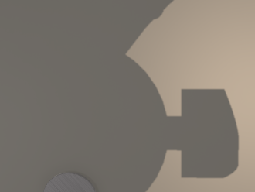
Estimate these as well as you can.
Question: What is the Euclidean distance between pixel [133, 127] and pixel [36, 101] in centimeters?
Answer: ~4.6 centimetres

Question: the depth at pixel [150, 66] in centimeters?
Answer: ~19.3 centimetres

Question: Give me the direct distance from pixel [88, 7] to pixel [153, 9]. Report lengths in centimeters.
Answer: ~2.9 centimetres

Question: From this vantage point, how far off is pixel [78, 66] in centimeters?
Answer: ~19.8 centimetres

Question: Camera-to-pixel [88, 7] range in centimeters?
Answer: ~19.5 centimetres

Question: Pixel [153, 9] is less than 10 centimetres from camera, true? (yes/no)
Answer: no

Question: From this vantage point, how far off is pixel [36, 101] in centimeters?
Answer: ~20.2 centimetres

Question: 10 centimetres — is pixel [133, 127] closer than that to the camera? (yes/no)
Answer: no

